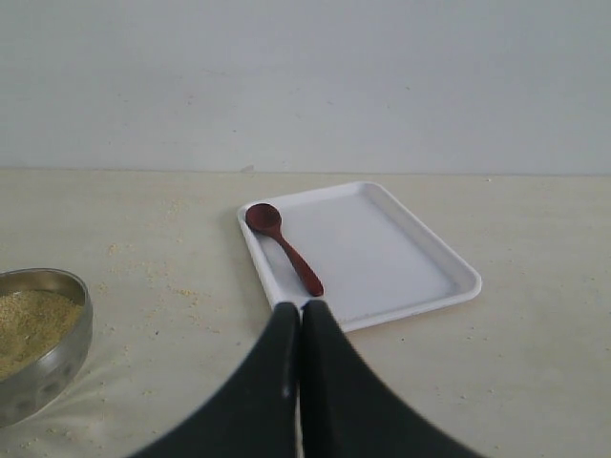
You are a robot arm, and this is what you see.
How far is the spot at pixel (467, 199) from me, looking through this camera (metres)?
0.605 m
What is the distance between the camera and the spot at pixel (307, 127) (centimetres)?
67.1 cm
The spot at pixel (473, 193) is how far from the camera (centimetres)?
61.9 cm
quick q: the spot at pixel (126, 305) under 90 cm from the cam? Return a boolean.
true
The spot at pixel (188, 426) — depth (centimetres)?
6.6 cm
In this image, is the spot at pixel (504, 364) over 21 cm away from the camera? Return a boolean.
true
